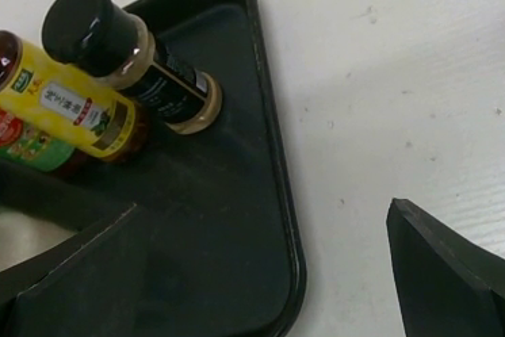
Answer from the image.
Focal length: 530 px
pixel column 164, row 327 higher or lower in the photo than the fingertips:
lower
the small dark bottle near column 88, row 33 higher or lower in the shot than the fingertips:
higher
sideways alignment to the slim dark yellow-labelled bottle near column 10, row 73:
13.1 cm left
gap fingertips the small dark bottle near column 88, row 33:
14.4 cm
